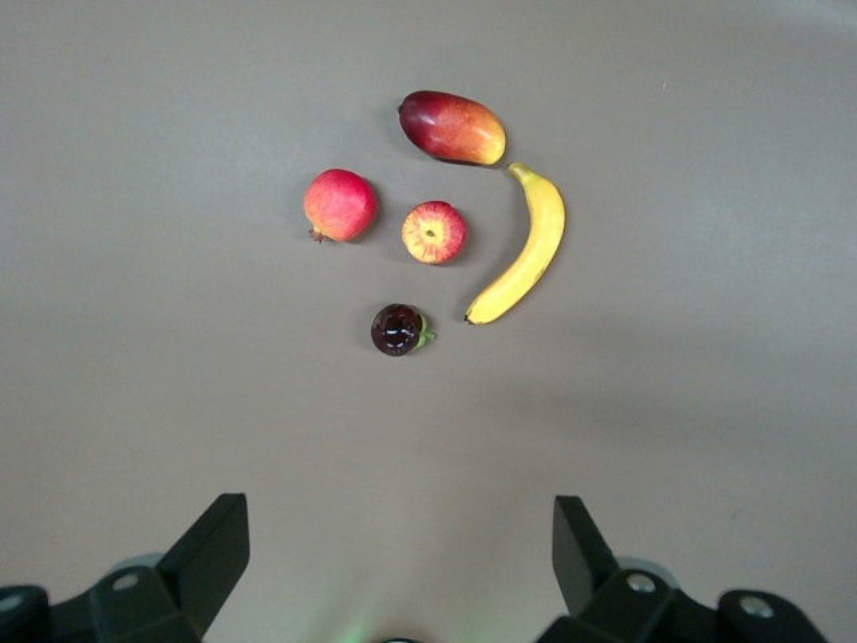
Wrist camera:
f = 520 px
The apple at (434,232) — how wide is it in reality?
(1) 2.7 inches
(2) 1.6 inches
1
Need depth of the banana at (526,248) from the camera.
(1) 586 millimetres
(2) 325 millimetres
1
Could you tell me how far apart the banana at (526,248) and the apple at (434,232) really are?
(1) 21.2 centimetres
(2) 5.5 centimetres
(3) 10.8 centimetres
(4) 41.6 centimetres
3
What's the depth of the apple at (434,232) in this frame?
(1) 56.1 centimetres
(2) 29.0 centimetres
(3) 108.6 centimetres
1
